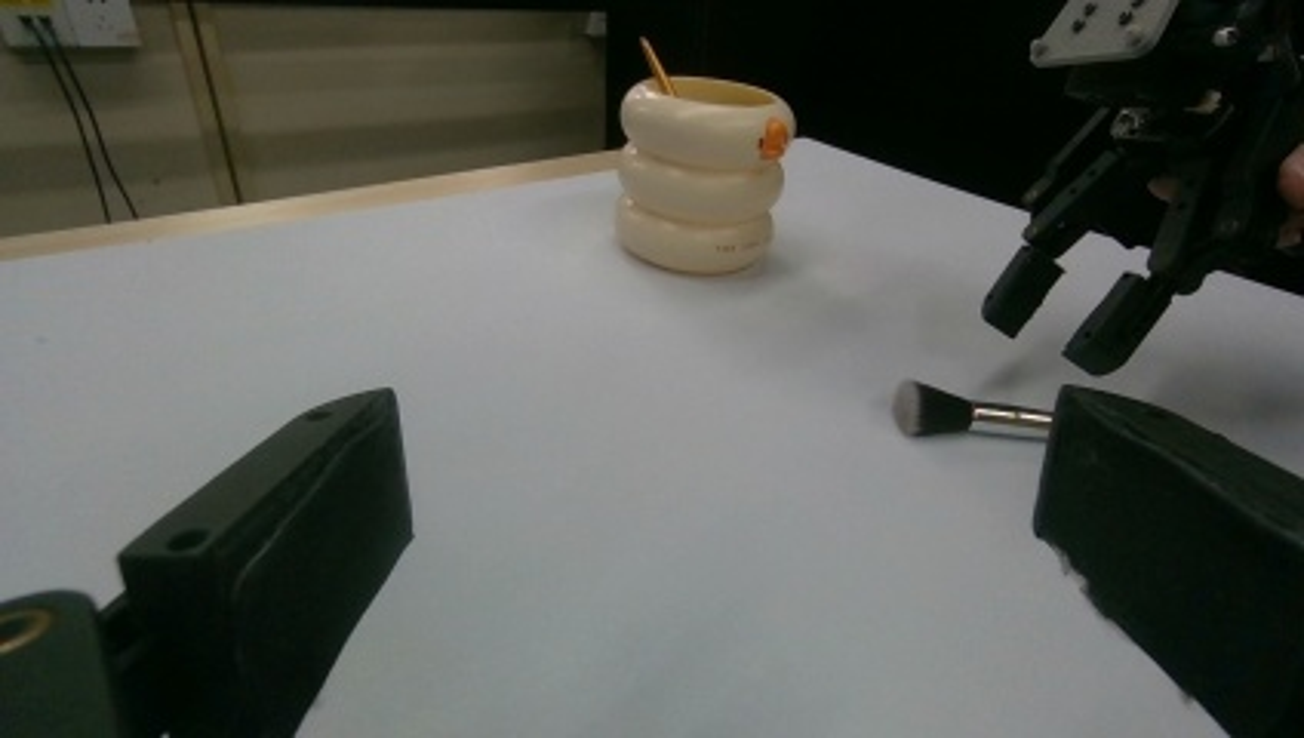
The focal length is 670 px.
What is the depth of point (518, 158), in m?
1.77
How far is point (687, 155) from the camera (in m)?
0.36
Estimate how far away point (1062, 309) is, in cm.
41.9
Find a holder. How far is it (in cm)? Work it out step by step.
Pixel: (702, 173)
Edge pixels: (624, 148), (783, 185)
Size in the image = sqrt((783 - 624)**2 + (185 - 148)**2) = 163 px
True size ~ 9.5 cm
Depth = focal length * true size / size in the image = 670 * 9.5 / 163 = 39.0 cm
